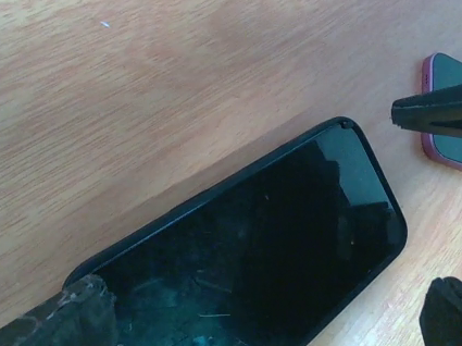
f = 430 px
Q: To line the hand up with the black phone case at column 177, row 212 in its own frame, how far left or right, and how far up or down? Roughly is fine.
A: 0.04 m left, 0.02 m down
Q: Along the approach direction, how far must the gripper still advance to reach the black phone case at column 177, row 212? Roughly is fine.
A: ~0.06 m
